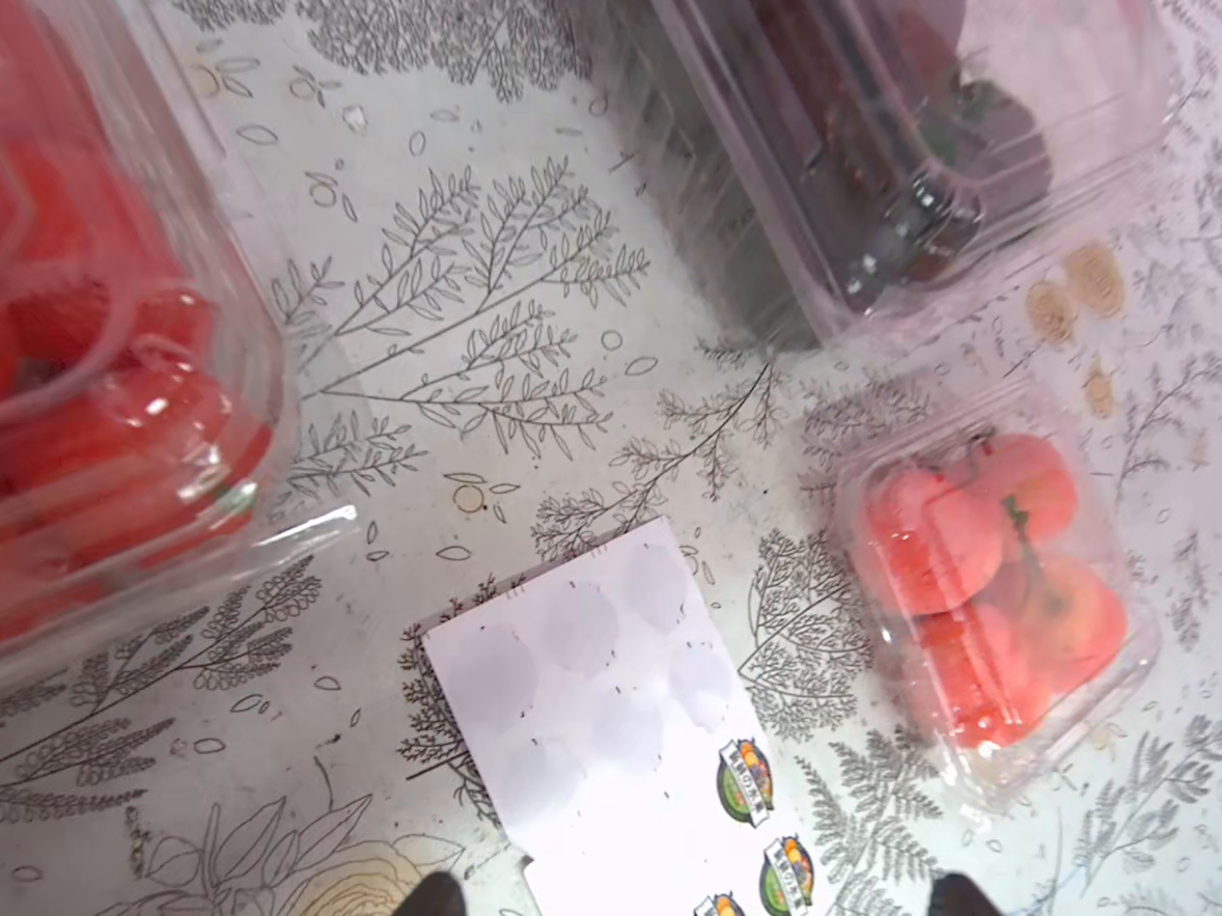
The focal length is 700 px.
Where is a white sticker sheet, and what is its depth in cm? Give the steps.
Position in the image: (595, 721)
Edges: (526, 856), (777, 745)
Size in the image = √((777 − 526)² + (856 − 745)²) = 274 px
Physical size ≈ 7.3 cm
Distance from the camera = focal length × physical size ÷ size in the image = 700 × 7.3 ÷ 274 = 18.6 cm
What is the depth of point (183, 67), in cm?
16.7
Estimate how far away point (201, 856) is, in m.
0.14
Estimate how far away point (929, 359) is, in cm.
25.6
